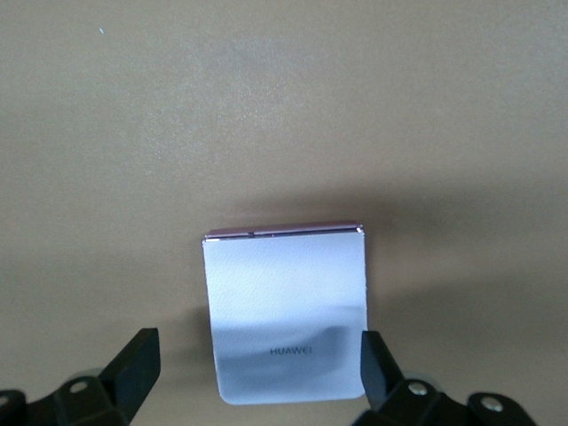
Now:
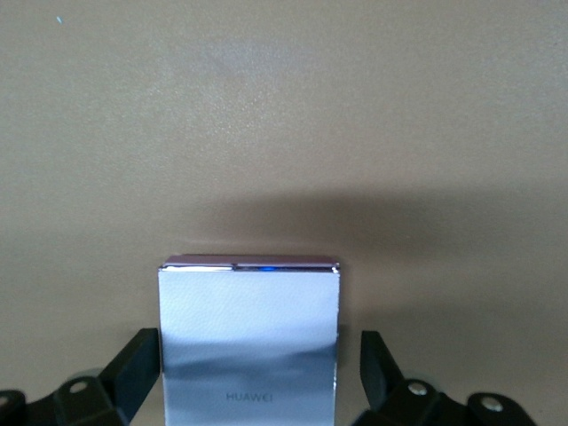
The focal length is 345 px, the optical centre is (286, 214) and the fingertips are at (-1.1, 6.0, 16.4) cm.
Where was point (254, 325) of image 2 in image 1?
[291, 284]
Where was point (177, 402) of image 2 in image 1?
[226, 368]
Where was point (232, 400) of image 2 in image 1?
[276, 355]
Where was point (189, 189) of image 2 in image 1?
[224, 170]
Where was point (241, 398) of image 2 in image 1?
[284, 351]
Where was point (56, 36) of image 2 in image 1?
[99, 45]
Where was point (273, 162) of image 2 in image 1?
[297, 141]
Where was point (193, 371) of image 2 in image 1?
[238, 338]
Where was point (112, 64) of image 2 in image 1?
[149, 65]
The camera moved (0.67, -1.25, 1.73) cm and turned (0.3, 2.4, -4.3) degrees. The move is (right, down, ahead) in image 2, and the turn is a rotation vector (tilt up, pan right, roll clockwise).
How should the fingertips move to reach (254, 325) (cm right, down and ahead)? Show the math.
Same point in image 1: (291, 284)
Lens distortion: small
With the camera's turn undone = (291, 284) rotated by (-0.3, -2.4, 4.3) degrees = (271, 286)
Parallax in y = 286 - 325 = -39 px
Pixels from centre = 286 - 214 = 72 px
Depth = (focal length * move down - pixels from centre * move ahead) / parallax = (345 * (-1.25) - 72 * 1.73) / (-39) = (-431.25 - 124.56) / (-39) = -555.81 / (-39) = 14.3 cm
Right of the camera = (x - centre x) * depth / focal length = (254 - 286) * 14.3 / 345 = -1.3 cm
Down from the camera = (y - centre y) * depth / focal length = (325 - 214) * 14.3 / 345 = 4.6 cm
From the fingertips = (right, down, depth) - fingertips = (-1.3, 4.6, 14.3) - (-1.1, 6.0, 16.4) = (-0.2, -1.4, -2.1) cm
Between the fingers? maybe
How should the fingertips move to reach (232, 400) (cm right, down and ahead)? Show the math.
Same point in image 1: (276, 355)
Lens distortion: small
With the camera's turn undone = (276, 355) rotated by (-0.3, -2.4, 4.3) degrees = (251, 356)
Parallax in y = 356 - 400 = -44 px
Pixels from centre = 356 - 214 = 142 px
Depth = (focal length * move down - pixels from centre * move ahead) / parallax = (345 * (-1.25) - 142 * 1.73) / (-44) = (-431.25 - 245.66) / (-44) = -676.91 / (-44) = 15.4 cm
Right of the camera = (x - centre x) * depth / focal length = (232 - 286) * 15.4 / 345 = -2.4 cm
Down from the camera = (y - centre y) * depth / focal length = (400 - 214) * 15.4 / 345 = 8.3 cm
From the fingertips = (right, down, depth) - fingertips = (-2.4, 8.3, 15.4) - (-1.1, 6.0, 16.4) = (-1.3, 2.3, -1.0) cm
Between the fingers? no
